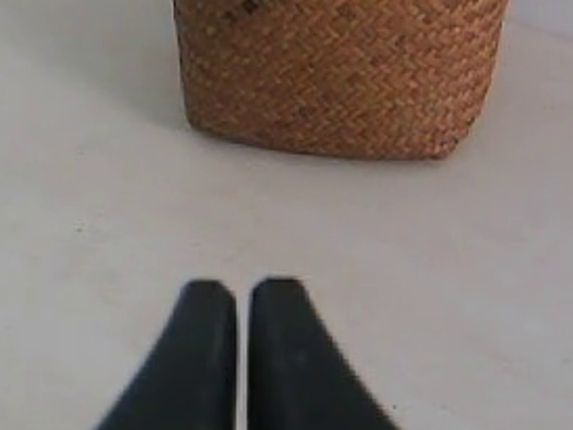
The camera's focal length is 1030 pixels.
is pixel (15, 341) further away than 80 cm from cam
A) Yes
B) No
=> B
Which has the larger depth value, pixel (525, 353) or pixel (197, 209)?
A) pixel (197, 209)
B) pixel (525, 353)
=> A
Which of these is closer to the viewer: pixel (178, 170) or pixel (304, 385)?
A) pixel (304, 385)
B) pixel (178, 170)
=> A
